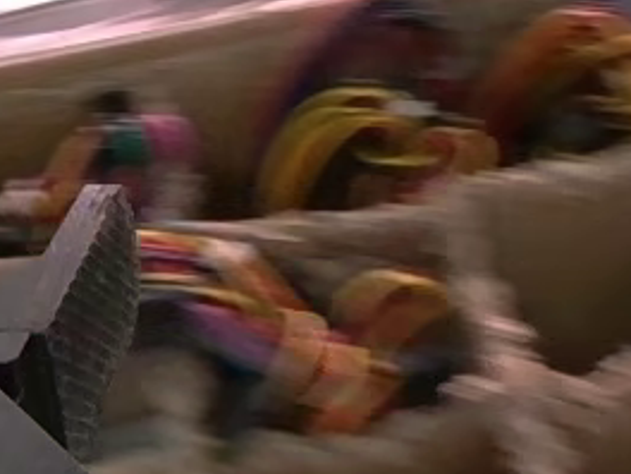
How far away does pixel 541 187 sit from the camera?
334 millimetres

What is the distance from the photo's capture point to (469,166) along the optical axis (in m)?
0.351

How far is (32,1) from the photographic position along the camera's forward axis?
4.539 ft

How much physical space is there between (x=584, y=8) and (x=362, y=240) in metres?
0.117

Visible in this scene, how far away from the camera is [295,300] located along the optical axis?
1.091 feet

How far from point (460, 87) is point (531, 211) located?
0.075m

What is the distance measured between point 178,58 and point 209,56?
1.1cm

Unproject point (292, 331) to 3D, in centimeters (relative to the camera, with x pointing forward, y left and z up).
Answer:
(29.0, 0.5, -2.5)

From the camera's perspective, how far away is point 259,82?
0.391 m

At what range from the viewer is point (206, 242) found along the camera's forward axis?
0.299 meters

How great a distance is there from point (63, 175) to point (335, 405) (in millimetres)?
124

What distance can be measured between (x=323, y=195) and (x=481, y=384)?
0.118 m

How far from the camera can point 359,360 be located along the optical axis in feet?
0.938

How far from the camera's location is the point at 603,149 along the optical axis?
35.5 centimetres

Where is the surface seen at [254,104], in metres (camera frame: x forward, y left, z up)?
(0.394, 0.022, 0.051)

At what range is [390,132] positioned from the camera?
362mm

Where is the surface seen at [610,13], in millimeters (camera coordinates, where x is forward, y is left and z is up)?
(349, -102, 77)

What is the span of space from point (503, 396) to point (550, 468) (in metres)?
0.023
